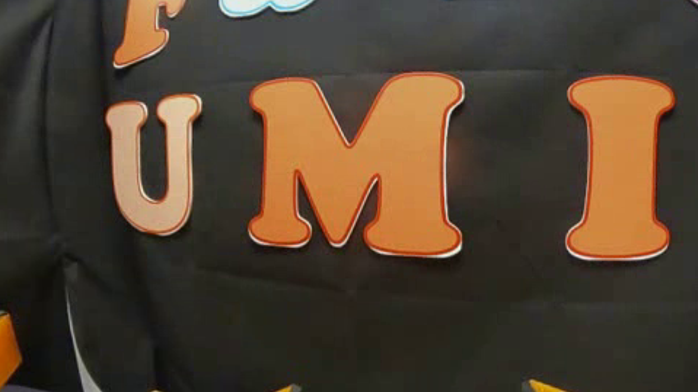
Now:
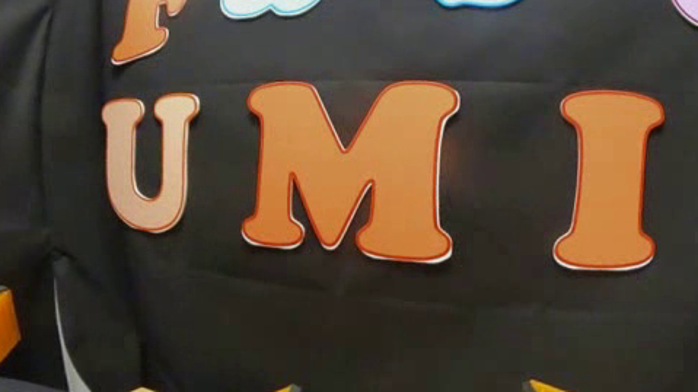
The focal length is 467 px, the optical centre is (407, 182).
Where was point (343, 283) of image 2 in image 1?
[354, 281]
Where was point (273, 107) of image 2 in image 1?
[275, 104]
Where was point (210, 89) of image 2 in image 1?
[212, 89]
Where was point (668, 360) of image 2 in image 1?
[686, 351]
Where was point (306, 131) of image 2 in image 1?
[310, 128]
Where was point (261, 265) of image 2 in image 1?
[270, 265]
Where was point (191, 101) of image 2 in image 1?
[193, 101]
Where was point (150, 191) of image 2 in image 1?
[157, 194]
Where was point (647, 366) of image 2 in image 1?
[665, 358]
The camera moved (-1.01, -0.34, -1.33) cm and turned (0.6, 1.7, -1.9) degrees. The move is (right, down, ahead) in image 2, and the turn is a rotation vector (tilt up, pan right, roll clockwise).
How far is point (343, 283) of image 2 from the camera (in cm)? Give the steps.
Same point in image 1: (354, 281)
Lens distortion: too large to triangulate
Depth ≈ 72.6 cm
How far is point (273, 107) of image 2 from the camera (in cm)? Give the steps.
Same point in image 1: (275, 104)
Lens distortion: too large to triangulate
Depth ≈ 76.3 cm
